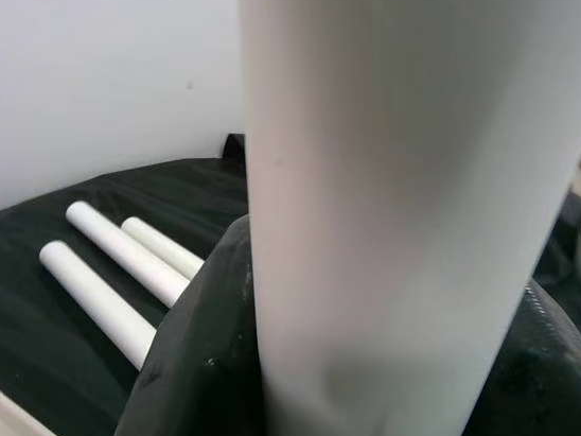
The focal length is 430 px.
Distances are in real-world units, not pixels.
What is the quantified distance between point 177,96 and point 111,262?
0.241 meters

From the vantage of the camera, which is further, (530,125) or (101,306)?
(101,306)

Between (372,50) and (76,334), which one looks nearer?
(372,50)

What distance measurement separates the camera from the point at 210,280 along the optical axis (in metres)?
0.067

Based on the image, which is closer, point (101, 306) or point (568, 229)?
point (101, 306)

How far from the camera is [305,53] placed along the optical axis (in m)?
0.047

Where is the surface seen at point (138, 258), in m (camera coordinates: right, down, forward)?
(-0.163, 0.043, 0.474)

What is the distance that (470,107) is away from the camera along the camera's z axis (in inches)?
1.76

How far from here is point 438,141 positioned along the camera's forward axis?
1.84 inches

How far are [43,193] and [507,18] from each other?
551 millimetres

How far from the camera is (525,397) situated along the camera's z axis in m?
0.057

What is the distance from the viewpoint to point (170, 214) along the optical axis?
60.2 cm

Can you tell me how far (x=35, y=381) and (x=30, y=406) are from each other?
0.024 metres

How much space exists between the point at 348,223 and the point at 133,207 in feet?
1.879

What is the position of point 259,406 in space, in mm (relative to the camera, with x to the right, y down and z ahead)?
(-4, 26, 62)

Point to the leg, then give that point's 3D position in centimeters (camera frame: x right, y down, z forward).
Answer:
[410,162], at (1.4, -0.6, 4.8)

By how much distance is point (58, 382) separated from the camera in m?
0.369

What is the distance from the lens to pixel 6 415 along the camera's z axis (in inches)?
13.02
